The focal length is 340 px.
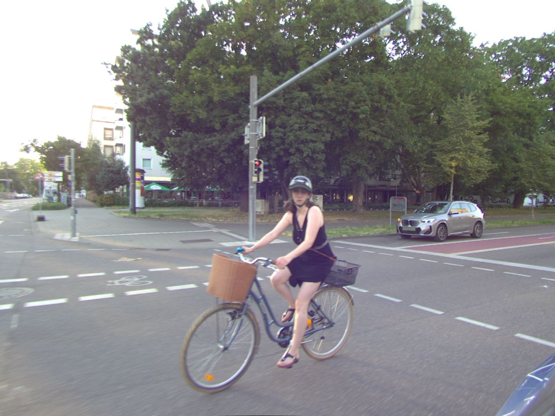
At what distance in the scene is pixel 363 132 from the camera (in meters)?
18.6

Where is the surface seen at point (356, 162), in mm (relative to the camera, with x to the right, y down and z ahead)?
(4439, -2514, 19724)

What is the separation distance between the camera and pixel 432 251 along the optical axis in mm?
11087

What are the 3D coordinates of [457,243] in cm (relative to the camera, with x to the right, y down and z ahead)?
(651, 124, 1283)

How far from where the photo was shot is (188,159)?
695 inches

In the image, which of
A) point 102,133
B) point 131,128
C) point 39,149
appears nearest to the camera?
point 131,128

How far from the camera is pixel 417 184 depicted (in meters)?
61.5

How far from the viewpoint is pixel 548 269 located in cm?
797

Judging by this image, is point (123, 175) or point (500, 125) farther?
point (123, 175)

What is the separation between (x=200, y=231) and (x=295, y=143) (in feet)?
20.6

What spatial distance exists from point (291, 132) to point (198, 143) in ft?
15.7

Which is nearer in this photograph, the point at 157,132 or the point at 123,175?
the point at 157,132

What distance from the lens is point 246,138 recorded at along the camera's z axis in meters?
15.2

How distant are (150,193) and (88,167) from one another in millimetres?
10446

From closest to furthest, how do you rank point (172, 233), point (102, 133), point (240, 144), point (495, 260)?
1. point (495, 260)
2. point (172, 233)
3. point (240, 144)
4. point (102, 133)

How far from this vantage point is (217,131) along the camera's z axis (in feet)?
60.2

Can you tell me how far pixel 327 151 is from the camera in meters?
21.8

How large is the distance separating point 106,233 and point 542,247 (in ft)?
53.4

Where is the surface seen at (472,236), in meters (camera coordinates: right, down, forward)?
(8.29, 1.18, 15.06)

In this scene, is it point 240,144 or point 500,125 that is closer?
point 240,144

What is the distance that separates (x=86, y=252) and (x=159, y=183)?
141 ft

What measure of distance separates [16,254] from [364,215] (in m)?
20.6

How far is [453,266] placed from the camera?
27.2ft
